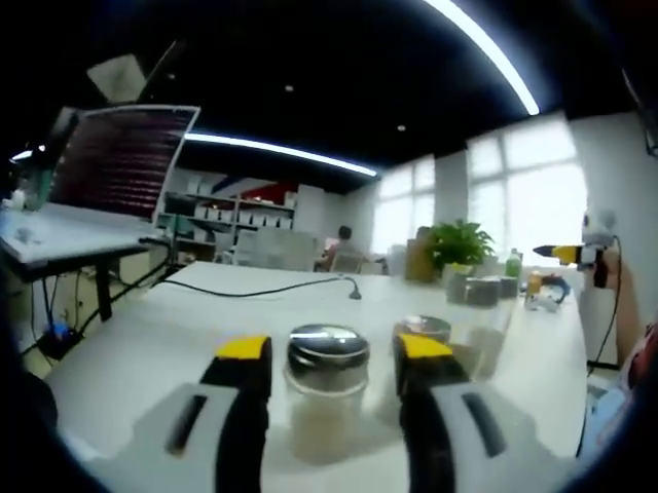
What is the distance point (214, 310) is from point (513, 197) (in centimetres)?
293.8

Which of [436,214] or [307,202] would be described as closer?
[436,214]

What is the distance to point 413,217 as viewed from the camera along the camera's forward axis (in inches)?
141.53

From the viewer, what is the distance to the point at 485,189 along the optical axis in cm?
228.4

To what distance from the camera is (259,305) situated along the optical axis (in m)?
0.421

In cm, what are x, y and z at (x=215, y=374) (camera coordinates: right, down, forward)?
(-4.7, 5.2, 6.4)

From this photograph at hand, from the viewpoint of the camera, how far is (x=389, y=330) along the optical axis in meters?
0.359

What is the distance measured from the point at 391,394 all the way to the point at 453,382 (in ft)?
0.430

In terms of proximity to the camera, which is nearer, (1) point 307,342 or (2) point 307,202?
(1) point 307,342

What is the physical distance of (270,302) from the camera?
460 mm

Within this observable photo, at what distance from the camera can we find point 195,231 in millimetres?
4376

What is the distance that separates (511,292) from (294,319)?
0.348 meters

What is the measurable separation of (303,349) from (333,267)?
2.854m

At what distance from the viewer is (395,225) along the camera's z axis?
4.041 metres

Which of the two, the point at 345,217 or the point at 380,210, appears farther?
the point at 345,217

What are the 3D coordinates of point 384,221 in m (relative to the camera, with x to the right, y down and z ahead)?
(1.031, -0.467, 4.407)

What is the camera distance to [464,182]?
2.616 m

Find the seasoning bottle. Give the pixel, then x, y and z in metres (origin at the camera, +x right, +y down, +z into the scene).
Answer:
[327,385], at (-0.003, 0.065, 0.082)
